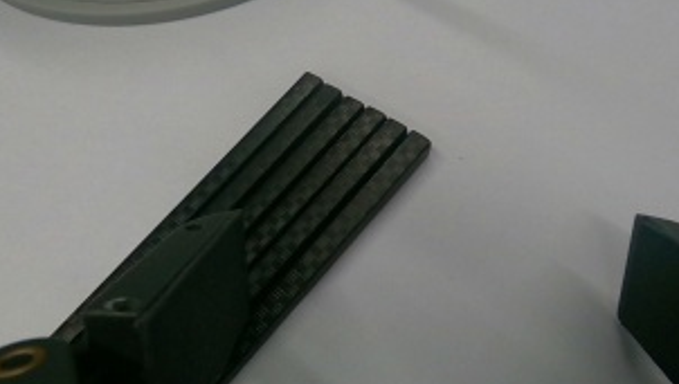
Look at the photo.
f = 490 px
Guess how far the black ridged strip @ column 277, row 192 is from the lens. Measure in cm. 12.0 cm
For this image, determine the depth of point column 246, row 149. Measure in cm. 12.7 cm
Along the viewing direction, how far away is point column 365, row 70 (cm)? 14.2 cm
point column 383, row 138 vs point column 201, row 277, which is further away point column 383, row 138
